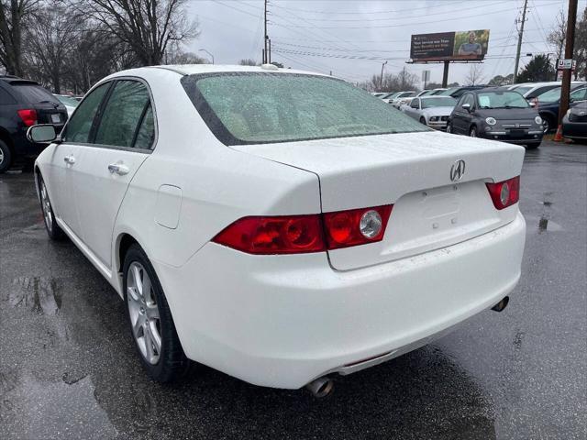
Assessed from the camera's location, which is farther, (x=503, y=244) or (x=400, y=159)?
(x=503, y=244)

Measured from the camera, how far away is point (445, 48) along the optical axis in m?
70.1

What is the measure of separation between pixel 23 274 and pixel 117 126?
1810 mm

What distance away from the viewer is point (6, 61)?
31328 mm

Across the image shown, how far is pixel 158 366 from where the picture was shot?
2.29m

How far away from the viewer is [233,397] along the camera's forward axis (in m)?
2.32

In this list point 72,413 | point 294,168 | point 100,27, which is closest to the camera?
point 294,168

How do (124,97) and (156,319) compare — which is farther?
(124,97)

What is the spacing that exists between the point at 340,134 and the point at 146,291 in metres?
1.22

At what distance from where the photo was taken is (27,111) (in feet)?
27.7

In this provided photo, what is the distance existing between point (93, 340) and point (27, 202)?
4.65m

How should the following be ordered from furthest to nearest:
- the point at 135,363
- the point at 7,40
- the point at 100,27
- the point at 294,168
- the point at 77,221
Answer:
the point at 100,27
the point at 7,40
the point at 77,221
the point at 135,363
the point at 294,168

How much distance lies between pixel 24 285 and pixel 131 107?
183 cm

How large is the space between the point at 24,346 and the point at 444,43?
76.1 metres

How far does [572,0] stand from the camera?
44.9 feet

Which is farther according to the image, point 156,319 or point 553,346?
point 553,346

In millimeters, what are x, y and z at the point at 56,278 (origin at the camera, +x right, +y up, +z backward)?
(-1863, -458, -3775)

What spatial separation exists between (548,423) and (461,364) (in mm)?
540

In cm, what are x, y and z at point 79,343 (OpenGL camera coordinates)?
(-124, -72, -279)

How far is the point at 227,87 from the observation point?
246cm

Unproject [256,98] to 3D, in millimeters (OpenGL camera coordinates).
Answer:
(-188, 614, -2426)

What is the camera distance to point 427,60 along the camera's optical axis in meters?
72.3

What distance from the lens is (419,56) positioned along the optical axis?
72500 millimetres
